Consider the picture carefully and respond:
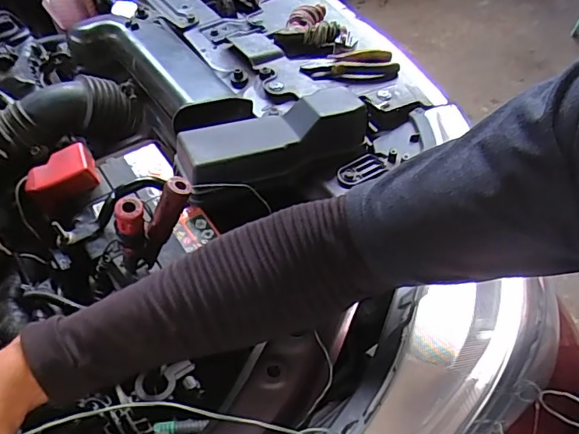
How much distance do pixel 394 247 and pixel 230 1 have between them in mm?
709

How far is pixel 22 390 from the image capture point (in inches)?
11.32

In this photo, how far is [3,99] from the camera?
675mm

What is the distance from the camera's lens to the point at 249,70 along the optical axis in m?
0.70

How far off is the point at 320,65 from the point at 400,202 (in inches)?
17.91

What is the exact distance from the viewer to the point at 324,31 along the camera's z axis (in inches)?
29.97

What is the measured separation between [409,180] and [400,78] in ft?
1.50

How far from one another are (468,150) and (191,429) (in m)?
0.32

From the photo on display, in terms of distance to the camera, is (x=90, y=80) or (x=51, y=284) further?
(x=90, y=80)

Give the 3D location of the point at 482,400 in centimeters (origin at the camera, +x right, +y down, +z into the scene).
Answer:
(14.8, 14.1, 37.2)

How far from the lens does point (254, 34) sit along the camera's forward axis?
75.5 cm

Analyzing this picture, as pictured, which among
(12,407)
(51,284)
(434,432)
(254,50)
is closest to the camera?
(12,407)

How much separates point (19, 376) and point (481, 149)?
1.011 feet

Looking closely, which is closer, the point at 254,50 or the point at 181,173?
the point at 181,173

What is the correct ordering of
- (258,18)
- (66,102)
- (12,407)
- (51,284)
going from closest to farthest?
(12,407) < (51,284) < (66,102) < (258,18)

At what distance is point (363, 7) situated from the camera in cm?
246.6

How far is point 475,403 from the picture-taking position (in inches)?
14.48

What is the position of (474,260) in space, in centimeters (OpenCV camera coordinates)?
(11.8, 2.7, 30.8)

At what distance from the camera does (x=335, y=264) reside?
338 mm

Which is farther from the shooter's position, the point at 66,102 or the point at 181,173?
the point at 66,102

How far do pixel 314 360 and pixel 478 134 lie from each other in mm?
203

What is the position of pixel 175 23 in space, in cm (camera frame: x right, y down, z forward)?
(-18.6, -31.5, 79.0)

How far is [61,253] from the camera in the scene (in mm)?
536
